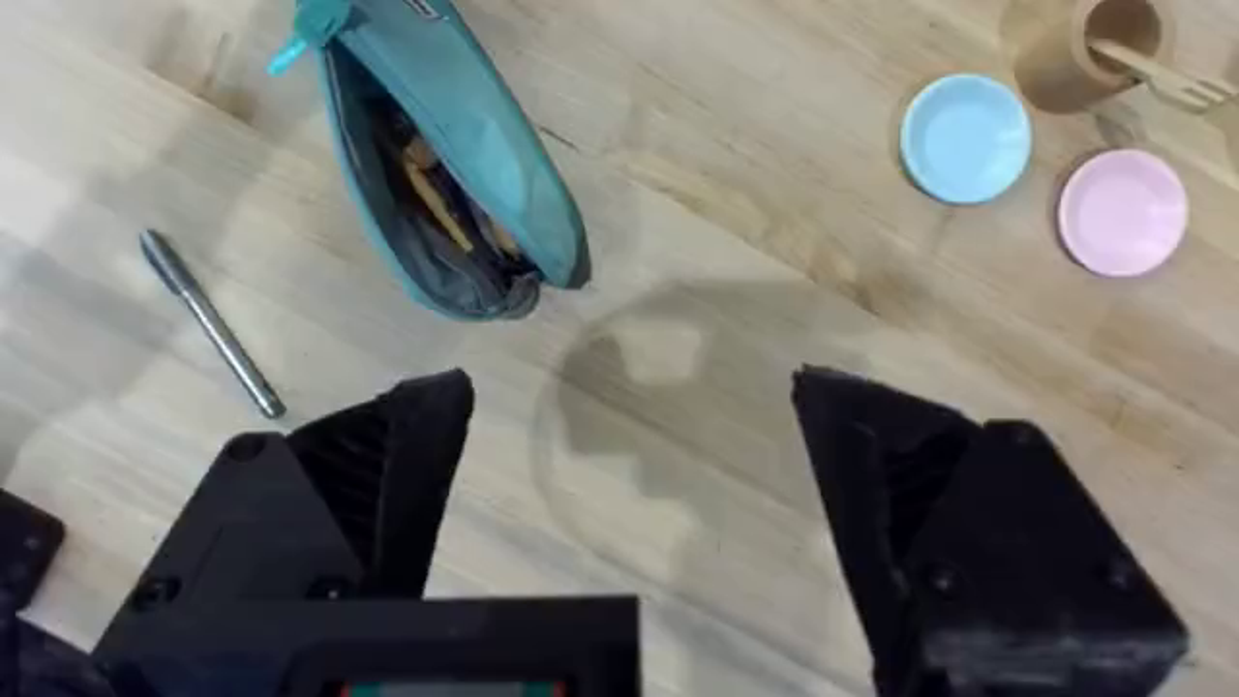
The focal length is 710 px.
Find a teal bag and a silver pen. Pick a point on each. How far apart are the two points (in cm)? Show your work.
Teal bag: pixel (471, 252), depth: about 42.5 cm
Silver pen: pixel (157, 250), depth: about 44.7 cm
Difference across the image: about 20.3 cm
Depth difference = 44.7 - 42.5 = 2.2 cm
Straight-line distance = sqrt(difference across the image^2 + depth difference^2) = sqrt(20.3^2 + 2.2^2) = 20.4 cm
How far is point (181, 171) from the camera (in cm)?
45.4
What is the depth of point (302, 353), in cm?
45.9
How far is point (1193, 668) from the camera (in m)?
0.466
